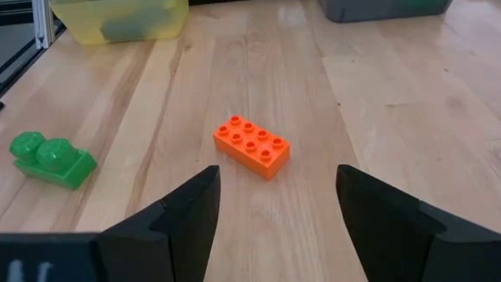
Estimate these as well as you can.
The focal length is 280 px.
> From the camera's view, is the gripper positioned to the right of the small green two-stud plastic brick at [51, 161]? Reply YES or NO.
YES
> Does the orange block at [258, 148] lie within 8 centimeters of the gripper's fingertips in a direct line? Reply YES or NO.
NO
